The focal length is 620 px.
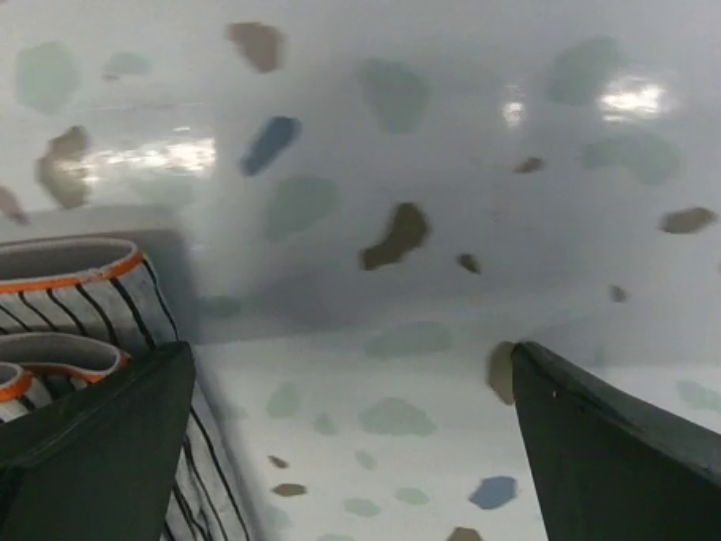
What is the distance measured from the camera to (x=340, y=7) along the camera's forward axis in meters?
0.113

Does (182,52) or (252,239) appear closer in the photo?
(182,52)

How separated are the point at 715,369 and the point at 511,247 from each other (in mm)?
61

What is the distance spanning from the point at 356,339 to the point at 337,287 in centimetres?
1.6

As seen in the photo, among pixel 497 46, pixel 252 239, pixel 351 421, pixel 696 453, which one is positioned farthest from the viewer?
pixel 351 421

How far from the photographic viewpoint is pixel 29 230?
0.144 meters

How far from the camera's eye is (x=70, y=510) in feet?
0.282

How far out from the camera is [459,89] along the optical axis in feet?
0.389

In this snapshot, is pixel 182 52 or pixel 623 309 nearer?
pixel 182 52

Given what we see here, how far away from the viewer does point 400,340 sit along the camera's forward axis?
5.99 inches

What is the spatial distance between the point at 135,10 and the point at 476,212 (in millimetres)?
78

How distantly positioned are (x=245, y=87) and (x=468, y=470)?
0.118 meters

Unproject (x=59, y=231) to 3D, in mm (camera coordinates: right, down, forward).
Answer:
(-70, -9, 143)

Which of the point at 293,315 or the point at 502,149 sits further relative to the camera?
the point at 293,315

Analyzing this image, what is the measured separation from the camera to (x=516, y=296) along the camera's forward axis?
0.467 ft

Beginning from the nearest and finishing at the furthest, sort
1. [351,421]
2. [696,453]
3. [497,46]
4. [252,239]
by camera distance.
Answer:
[696,453]
[497,46]
[252,239]
[351,421]

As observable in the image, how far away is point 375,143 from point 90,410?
0.072 metres

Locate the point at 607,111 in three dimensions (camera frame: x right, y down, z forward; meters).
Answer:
(0.047, -0.030, 0.118)

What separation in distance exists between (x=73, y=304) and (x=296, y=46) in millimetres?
76

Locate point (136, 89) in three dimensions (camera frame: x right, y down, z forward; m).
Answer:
(-0.045, -0.036, 0.124)

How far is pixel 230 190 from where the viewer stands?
5.28 inches

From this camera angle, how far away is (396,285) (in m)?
0.143

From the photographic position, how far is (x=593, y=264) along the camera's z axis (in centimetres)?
13.6
